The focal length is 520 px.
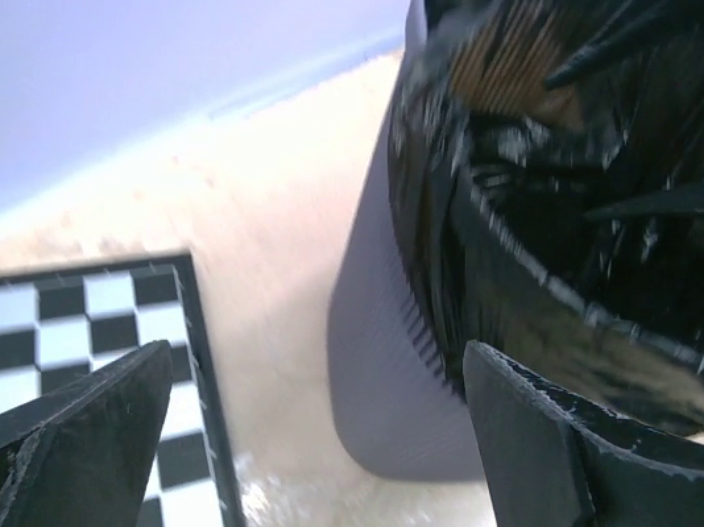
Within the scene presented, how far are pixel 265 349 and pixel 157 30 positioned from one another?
1.007ft

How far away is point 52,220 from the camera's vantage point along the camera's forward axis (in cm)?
45.8

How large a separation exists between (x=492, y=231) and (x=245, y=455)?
29.7cm

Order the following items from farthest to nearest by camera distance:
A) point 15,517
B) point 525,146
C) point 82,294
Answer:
point 82,294
point 525,146
point 15,517

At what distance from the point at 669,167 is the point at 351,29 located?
0.48 m

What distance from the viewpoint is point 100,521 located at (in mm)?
102

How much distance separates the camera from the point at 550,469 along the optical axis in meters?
0.09

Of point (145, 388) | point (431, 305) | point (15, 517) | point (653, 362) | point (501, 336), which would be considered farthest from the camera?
point (431, 305)

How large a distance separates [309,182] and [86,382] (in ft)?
1.52

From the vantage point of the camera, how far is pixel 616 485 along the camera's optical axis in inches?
2.70

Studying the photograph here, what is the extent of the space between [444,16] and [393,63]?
0.51 m

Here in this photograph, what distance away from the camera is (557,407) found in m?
0.10

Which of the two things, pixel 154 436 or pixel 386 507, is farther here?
pixel 386 507

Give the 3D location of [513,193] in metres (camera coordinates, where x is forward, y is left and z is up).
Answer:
(0.377, -0.118, 0.051)

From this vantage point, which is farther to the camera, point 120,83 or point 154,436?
point 120,83

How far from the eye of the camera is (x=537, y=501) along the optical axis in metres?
0.10

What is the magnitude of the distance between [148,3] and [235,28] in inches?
4.44

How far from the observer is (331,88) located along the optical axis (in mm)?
657

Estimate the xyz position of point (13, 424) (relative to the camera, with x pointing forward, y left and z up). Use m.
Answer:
(0.086, 0.058, -0.028)

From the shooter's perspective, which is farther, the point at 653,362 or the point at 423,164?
the point at 423,164

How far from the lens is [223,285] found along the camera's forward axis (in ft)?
1.52

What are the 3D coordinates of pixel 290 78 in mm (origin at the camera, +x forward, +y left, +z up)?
(650, 78, 234)

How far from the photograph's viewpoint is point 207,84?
563 millimetres
